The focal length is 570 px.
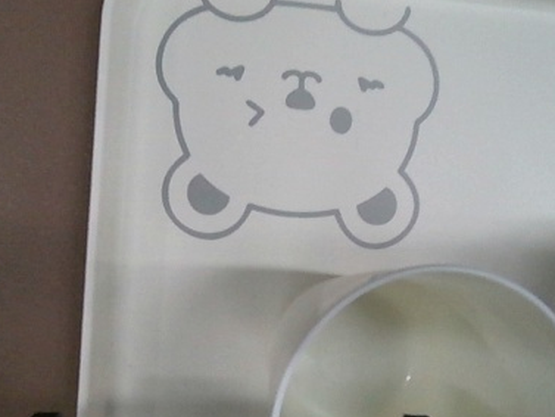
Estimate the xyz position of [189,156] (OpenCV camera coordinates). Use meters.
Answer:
(-0.031, -0.018, 0.203)

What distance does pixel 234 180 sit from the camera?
0.205 m

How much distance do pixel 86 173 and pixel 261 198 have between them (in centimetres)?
6.3

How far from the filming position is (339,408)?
0.207 m

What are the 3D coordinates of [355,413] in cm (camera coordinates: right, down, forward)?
(2.9, 7.5, 20.7)

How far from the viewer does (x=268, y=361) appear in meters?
0.204

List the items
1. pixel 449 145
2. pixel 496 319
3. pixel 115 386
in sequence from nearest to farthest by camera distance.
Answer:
1. pixel 496 319
2. pixel 115 386
3. pixel 449 145

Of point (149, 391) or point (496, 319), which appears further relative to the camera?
point (149, 391)

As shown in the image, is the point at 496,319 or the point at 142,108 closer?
the point at 496,319

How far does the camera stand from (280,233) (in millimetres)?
206

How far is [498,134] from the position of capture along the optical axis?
0.716 feet

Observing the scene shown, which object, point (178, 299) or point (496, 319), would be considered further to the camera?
point (178, 299)

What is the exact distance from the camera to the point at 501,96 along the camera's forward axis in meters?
0.219

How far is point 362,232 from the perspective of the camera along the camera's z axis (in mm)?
210

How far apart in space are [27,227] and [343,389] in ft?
0.418

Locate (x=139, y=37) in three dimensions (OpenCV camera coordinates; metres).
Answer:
(-0.049, -0.060, 0.201)

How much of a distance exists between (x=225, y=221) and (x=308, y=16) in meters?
0.080

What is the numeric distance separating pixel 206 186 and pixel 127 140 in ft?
0.104

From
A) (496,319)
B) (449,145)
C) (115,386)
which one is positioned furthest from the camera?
(449,145)

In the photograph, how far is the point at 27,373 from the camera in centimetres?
19.6

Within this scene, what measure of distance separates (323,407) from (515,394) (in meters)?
0.067

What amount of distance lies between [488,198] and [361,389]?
0.283 ft

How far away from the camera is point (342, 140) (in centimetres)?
21.0
